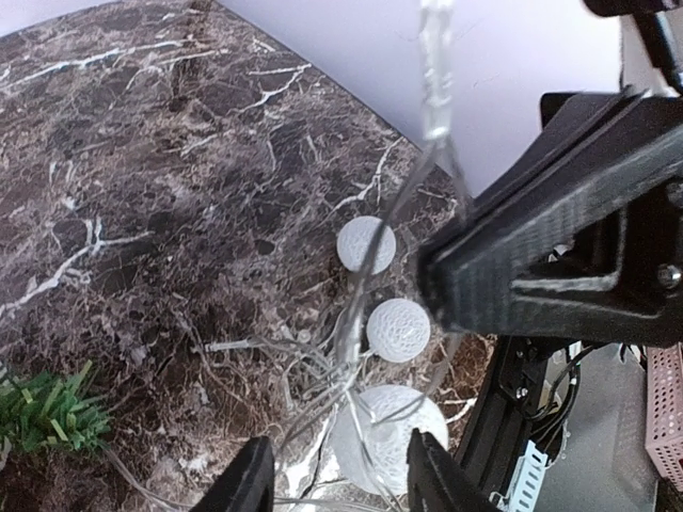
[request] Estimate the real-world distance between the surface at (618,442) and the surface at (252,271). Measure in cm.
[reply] Straight line: 55.7 centimetres.
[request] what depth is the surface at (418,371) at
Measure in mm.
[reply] Roughly 302 millimetres.
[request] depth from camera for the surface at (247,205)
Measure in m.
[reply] 0.314 metres, roughly.
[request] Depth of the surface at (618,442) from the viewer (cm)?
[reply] Depth: 37.5 centimetres.
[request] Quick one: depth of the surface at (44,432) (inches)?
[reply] Somewhere near 3.1 inches.
